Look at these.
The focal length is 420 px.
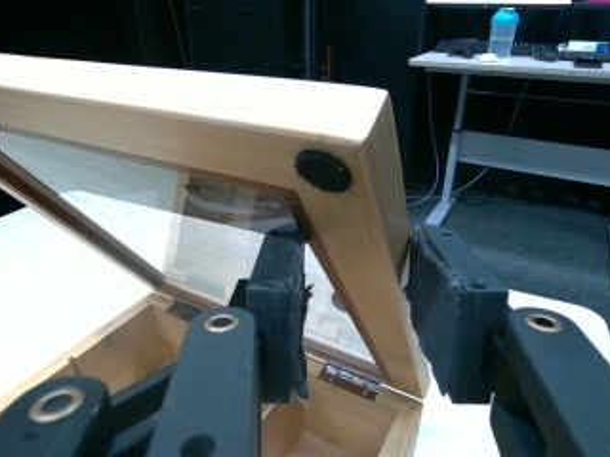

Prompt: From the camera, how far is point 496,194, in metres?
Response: roughly 2.07 m

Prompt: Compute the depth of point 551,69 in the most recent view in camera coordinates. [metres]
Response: roughly 1.21 m

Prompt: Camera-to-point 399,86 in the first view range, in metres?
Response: roughly 1.81 m

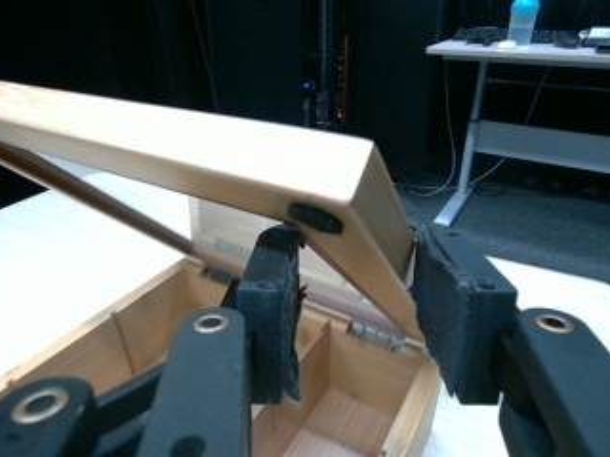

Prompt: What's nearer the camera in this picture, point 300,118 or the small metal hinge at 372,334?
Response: the small metal hinge at 372,334

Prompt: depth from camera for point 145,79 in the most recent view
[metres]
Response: roughly 1.60 m

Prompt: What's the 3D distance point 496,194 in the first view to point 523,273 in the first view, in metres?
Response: roughly 0.68 m

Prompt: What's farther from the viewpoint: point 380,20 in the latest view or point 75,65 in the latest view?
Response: point 380,20 in the latest view

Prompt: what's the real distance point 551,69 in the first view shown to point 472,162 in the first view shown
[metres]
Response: roughly 0.62 m

